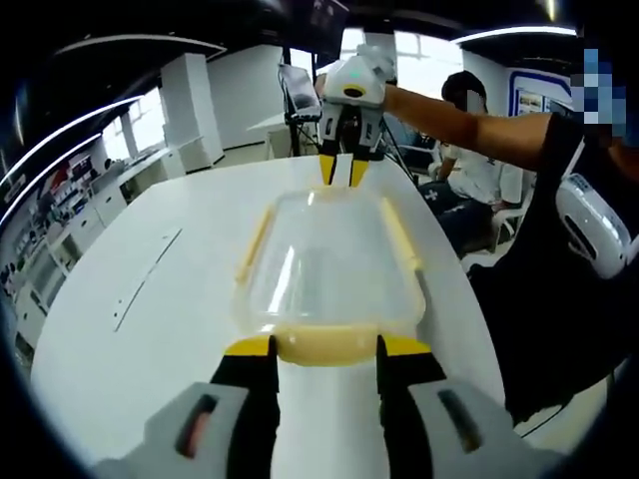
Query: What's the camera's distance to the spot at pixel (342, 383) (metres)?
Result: Approx. 0.173 metres
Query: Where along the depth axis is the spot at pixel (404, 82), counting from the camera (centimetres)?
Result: Approx. 340.3 centimetres
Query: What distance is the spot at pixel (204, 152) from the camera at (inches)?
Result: Approx. 128.7 inches
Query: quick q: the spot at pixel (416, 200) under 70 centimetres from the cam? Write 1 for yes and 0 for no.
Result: 1
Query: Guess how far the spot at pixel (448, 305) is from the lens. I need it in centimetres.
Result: Approx. 22.7 centimetres
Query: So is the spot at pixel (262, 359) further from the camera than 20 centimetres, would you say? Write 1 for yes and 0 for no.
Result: 0
